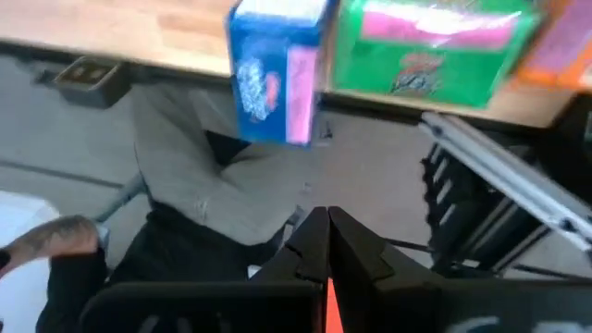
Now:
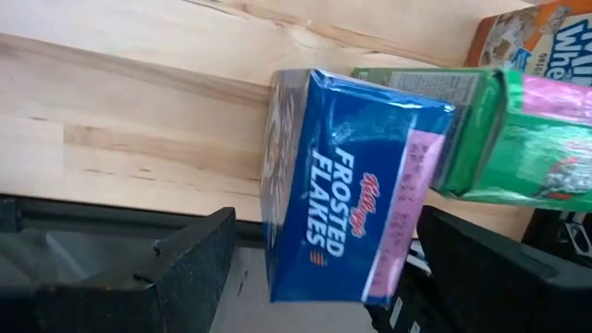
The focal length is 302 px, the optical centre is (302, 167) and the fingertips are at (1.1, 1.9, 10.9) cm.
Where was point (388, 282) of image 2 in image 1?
[303, 134]
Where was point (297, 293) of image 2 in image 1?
[251, 134]
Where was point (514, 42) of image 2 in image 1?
out of view
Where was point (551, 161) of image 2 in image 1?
[396, 67]
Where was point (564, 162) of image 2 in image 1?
[408, 68]
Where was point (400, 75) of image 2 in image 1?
out of view
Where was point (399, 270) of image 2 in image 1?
[305, 129]
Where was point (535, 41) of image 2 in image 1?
out of view
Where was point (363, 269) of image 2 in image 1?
[281, 126]
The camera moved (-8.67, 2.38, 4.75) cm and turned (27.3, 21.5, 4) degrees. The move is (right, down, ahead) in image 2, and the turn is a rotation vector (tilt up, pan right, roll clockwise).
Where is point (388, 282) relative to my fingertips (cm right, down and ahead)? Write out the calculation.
In image 1: (303, 134)
Lens distortion: small
With the camera's turn undone = (303, 134) rotated by (-27.3, -21.5, -4) degrees = (181, 293)
Disparity in x = 181 - 388 = -207 px
Pixels from centre = 181 - 302 = -121 px
Depth = (focal length * move right - pixels from centre * move ahead) / disparity = (302 * (-8.67) - (-121) * 4.75) / (-207) = (-2618.34 - (-574.75)) / (-207) = -2043.59 / (-207) = 9.9 cm
Right of the camera = (x - centre x) * depth / focal length = (388 - 302) * 9.9 / 302 = 2.8 cm
Down from the camera = (y - centre y) * depth / focal length = (282 - 167) * 9.9 / 302 = 3.8 cm
Offset = (right, down, depth) - fingertips = (2.8, 3.8, 9.9) - (1.1, 1.9, 10.9) = (1.7, 1.9, -1.0) cm
Between the fingers? maybe
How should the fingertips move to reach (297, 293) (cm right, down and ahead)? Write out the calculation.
In image 1: (251, 134)
Lens distortion: small
With the camera's turn undone = (251, 134) rotated by (-27.3, -21.5, -4) degrees = (111, 302)
Disparity in x = 111 - 297 = -186 px
Pixels from centre = 111 - 302 = -191 px
Depth = (focal length * move right - pixels from centre * move ahead) / disparity = (302 * (-8.67) - (-191) * 4.75) / (-186) = (-2618.34 - (-907.25)) / (-186) = -1711.09 / (-186) = 9.2 cm
Right of the camera = (x - centre x) * depth / focal length = (297 - 302) * 9.2 / 302 = -0.2 cm
Down from the camera = (y - centre y) * depth / focal length = (293 - 167) * 9.2 / 302 = 3.8 cm
Offset = (right, down, depth) - fingertips = (-0.2, 3.8, 9.2) - (1.1, 1.9, 10.9) = (-1.3, 1.9, -1.7) cm
Between the fingers? maybe
